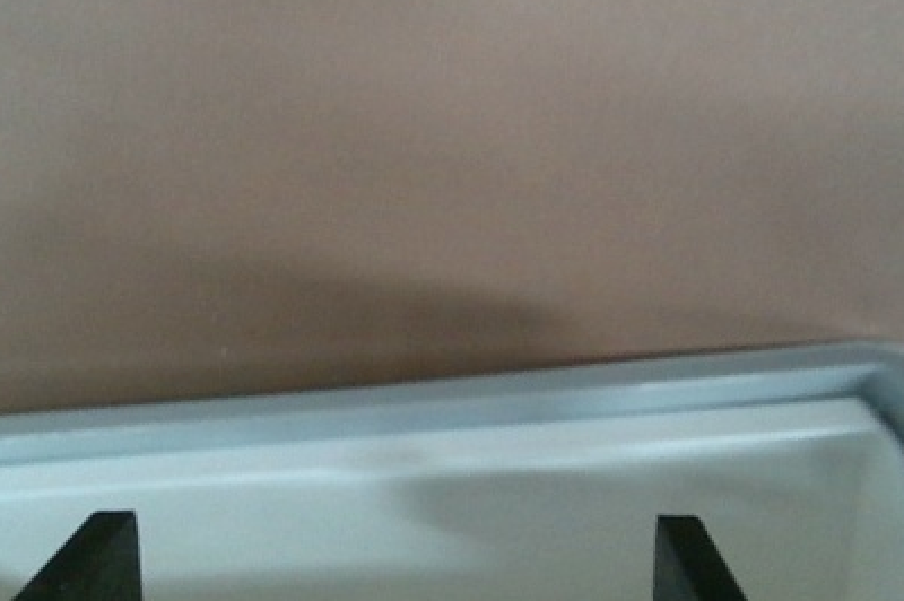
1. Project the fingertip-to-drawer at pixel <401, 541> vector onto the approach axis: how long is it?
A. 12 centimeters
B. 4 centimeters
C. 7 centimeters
B.
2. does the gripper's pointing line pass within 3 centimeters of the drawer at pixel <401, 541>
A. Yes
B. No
A.
